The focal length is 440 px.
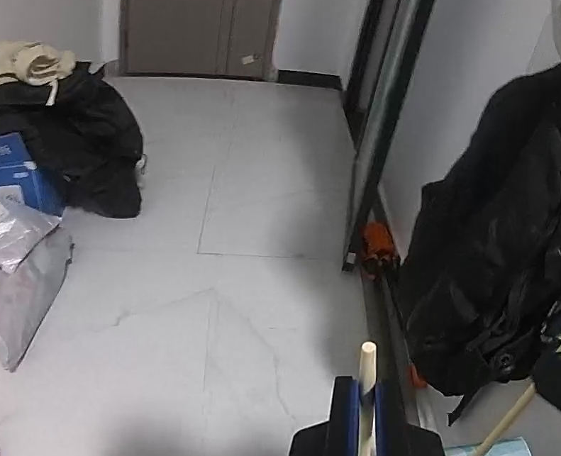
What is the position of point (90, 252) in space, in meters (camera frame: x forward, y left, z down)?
(1.143, 0.535, 0.054)

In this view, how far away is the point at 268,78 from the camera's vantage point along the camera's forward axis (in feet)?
7.685

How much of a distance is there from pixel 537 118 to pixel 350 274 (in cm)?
82.6

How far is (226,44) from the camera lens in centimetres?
222.5

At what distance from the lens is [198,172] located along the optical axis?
4.968ft

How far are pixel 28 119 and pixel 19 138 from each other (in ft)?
0.172

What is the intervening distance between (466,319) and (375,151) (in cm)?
55.2

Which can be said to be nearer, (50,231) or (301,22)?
(50,231)

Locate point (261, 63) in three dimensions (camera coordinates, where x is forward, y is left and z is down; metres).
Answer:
(2.297, 0.132, -0.904)

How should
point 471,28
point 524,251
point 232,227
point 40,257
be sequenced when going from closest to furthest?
point 524,251
point 471,28
point 40,257
point 232,227

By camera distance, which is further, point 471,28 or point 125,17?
point 125,17

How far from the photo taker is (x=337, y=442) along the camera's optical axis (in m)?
0.083

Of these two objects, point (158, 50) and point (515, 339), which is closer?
point (515, 339)

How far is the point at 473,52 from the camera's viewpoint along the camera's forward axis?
78.0 cm

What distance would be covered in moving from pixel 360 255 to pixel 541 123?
81.4 centimetres

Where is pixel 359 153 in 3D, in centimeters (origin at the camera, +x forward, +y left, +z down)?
(158.8, -28.4, -27.8)

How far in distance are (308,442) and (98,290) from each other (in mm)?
1069

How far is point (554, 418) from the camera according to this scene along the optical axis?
1.502 feet

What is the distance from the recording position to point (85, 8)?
1.764 metres

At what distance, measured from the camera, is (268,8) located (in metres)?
2.098

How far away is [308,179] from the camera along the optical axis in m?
1.549

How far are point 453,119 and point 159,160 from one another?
106.5cm

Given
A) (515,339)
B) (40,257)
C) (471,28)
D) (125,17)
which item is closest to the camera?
(515,339)
